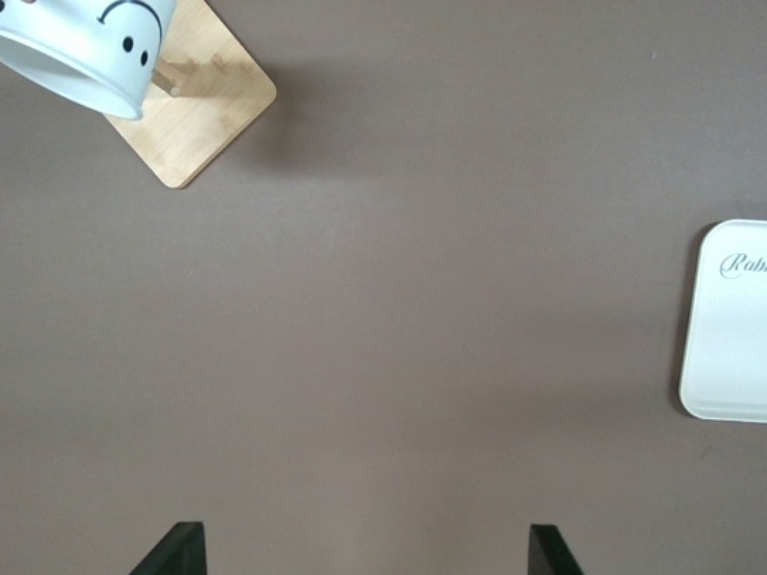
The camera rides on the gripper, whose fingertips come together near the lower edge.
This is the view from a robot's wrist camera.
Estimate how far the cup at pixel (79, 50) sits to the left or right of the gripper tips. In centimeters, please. left: 17.4
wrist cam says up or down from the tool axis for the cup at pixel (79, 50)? up
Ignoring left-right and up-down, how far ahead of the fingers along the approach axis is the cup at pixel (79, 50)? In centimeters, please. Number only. 16.5
